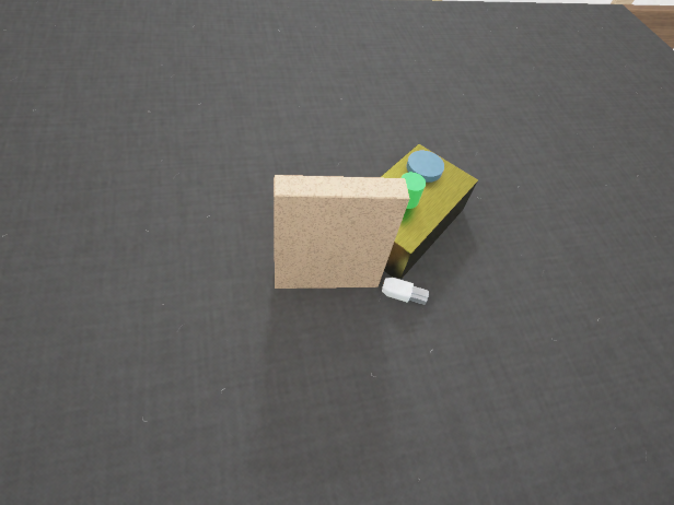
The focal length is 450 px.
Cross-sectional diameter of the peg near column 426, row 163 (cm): 4
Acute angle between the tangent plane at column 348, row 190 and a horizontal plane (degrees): 1
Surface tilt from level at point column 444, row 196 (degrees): 0
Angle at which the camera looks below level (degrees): 55
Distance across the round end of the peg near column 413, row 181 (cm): 2
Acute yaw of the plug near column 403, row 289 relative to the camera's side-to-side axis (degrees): 16
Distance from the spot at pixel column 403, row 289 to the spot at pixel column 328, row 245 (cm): 9
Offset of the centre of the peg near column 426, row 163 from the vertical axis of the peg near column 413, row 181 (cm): 5
